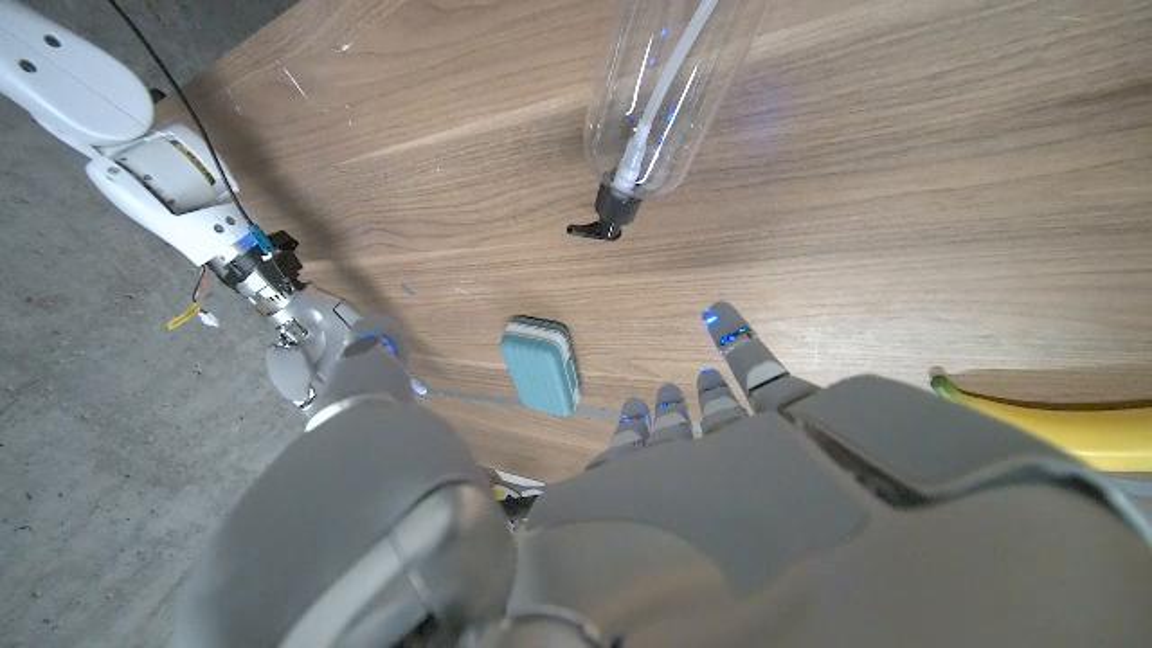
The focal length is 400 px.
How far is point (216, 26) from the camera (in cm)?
69.6
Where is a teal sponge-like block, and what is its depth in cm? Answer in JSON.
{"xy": [533, 342], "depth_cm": 43.6}
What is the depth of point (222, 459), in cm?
77.3
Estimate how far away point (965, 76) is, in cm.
19.9
